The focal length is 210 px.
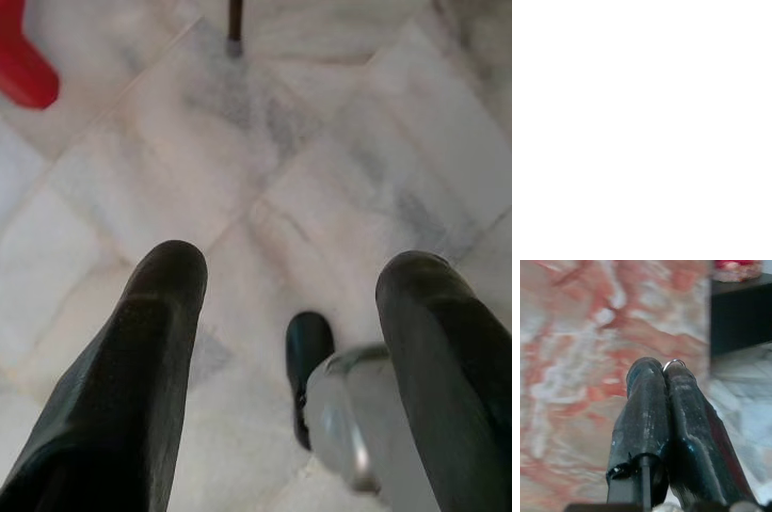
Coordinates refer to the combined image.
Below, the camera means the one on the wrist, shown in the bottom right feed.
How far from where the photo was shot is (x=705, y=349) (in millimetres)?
391

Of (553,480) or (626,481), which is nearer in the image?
(626,481)

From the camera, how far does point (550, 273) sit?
0.271 metres

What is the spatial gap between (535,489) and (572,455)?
136mm

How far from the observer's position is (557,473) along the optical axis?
1.588 ft

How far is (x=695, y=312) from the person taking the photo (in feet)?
1.138

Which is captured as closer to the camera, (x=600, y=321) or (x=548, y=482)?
(x=600, y=321)

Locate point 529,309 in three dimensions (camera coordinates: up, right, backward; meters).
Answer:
(0.105, -0.161, -0.288)

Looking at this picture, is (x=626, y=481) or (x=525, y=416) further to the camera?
(x=525, y=416)

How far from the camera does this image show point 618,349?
351 mm

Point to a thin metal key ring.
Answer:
(673, 362)

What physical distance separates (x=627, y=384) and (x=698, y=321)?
305mm

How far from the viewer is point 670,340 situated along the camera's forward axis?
1.195 feet

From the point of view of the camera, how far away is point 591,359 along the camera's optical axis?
0.349 m

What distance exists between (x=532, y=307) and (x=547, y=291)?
3.1cm

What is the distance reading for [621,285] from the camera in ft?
0.976

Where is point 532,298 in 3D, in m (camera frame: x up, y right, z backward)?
(0.118, -0.153, -0.282)

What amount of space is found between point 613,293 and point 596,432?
0.275m
